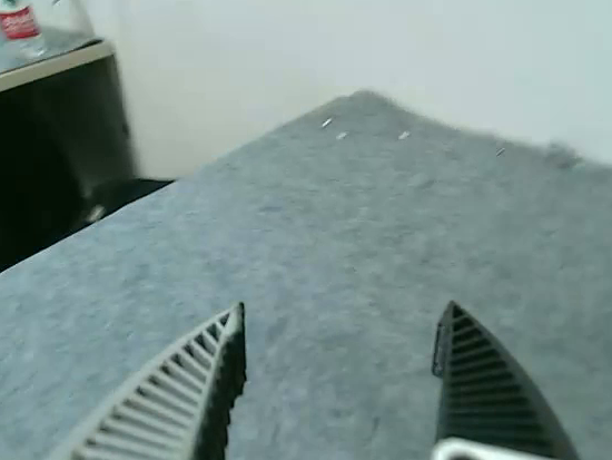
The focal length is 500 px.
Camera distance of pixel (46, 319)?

The camera is 32.4 centimetres from pixel (46, 319).

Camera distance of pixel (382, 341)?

The camera is 30.7 centimetres from pixel (382, 341).

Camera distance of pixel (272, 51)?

The camera is 68.1 centimetres from pixel (272, 51).

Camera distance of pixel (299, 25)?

The camera is 62.7 centimetres from pixel (299, 25).

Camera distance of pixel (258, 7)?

The camera is 65.8 centimetres from pixel (258, 7).

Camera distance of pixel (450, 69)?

The camera is 52.4 centimetres from pixel (450, 69).

